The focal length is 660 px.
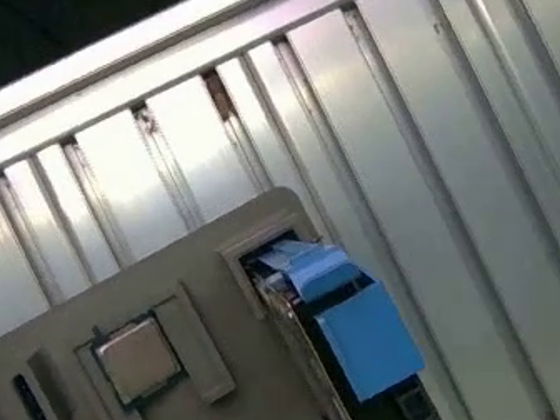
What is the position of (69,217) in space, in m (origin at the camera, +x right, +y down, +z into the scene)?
(-0.107, 0.004, 0.327)

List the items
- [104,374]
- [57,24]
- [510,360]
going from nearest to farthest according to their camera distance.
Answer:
[104,374]
[510,360]
[57,24]

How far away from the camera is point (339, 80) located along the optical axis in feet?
1.133

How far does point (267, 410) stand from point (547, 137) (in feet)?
0.661

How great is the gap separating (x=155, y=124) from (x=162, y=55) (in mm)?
36

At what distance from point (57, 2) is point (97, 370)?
986 mm

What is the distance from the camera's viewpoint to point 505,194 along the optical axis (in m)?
0.355

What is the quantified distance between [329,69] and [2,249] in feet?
0.624

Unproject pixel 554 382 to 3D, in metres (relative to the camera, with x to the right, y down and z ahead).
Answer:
(0.140, 0.089, 0.355)

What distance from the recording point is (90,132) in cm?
32.8

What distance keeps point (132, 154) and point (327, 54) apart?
0.113 m

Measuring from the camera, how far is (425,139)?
1.146 feet

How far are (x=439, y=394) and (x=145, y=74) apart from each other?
0.221 metres

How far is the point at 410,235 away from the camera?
0.348 metres

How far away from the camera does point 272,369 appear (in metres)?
0.327

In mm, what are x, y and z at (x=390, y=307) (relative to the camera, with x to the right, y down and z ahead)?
(29, 26, 182)

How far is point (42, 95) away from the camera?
324 millimetres

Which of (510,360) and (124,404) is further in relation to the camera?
(510,360)

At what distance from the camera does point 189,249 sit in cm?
32.5

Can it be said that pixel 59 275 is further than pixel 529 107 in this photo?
No

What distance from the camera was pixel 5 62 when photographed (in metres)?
1.123

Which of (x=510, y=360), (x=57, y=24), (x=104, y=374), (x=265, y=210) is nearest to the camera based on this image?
(x=104, y=374)

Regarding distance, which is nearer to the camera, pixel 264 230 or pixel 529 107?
pixel 264 230
